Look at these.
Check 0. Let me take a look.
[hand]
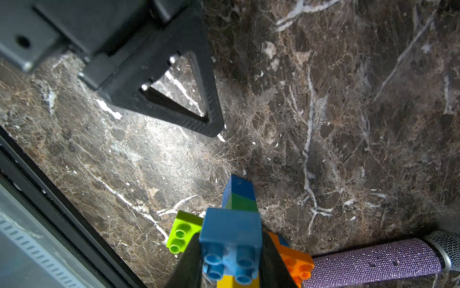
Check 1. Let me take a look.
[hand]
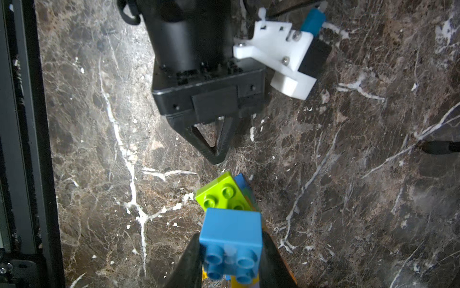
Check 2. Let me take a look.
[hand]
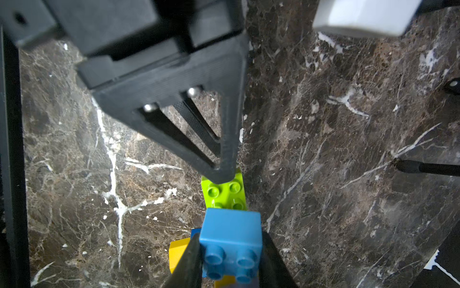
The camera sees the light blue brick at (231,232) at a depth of 8 cm.
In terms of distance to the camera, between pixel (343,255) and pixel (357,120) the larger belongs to pixel (343,255).
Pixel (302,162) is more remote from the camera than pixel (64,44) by 7 cm.
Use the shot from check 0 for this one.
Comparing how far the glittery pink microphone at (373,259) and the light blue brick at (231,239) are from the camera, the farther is the glittery pink microphone.
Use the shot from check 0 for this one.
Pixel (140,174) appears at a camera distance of 22 cm.
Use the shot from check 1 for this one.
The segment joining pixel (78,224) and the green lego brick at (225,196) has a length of 25 cm.
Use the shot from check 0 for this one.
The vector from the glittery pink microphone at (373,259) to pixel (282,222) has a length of 14 cm.
